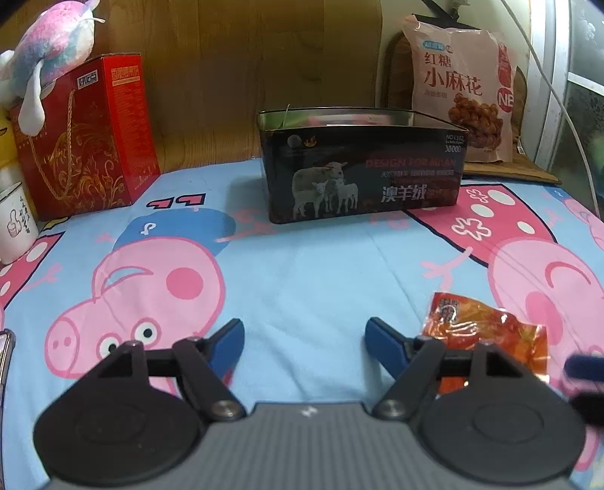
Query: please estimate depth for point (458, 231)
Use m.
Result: 0.235 m.
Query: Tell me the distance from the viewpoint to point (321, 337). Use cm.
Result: 15.6 cm.
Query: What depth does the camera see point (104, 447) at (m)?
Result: 0.036 m.
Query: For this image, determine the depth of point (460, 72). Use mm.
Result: 313 mm.
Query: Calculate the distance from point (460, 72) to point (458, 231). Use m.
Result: 0.287 m.
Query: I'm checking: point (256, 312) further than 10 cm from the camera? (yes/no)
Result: Yes.
